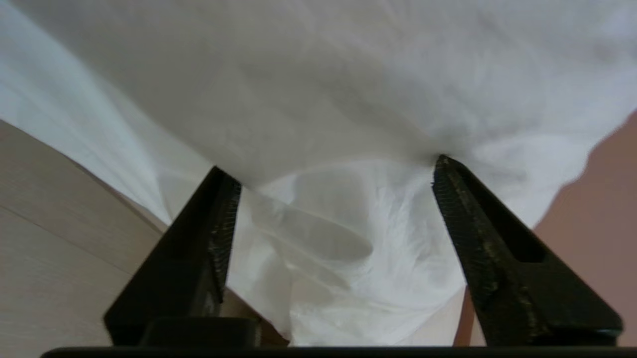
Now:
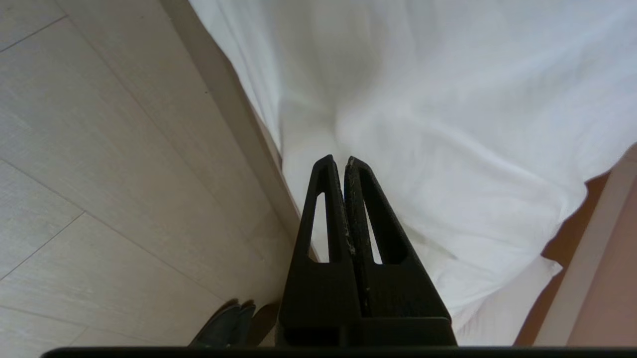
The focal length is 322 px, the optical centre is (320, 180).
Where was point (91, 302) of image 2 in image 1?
out of view
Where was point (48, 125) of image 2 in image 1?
out of view
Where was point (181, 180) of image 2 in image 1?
[70, 262]
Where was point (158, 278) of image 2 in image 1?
out of view
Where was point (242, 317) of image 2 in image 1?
out of view
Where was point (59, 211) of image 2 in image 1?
out of view
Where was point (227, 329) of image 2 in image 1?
out of view
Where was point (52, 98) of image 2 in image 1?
out of view
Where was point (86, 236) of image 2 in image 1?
out of view
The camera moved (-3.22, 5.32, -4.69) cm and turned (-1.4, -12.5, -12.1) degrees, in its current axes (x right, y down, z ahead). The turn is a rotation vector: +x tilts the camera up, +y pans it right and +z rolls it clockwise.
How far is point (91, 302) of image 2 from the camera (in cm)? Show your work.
Same point in image 1: out of view, so can't triangulate
Depth: about 72.9 cm
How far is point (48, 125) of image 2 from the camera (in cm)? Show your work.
Same point in image 1: out of view, so can't triangulate
Depth: about 50.4 cm
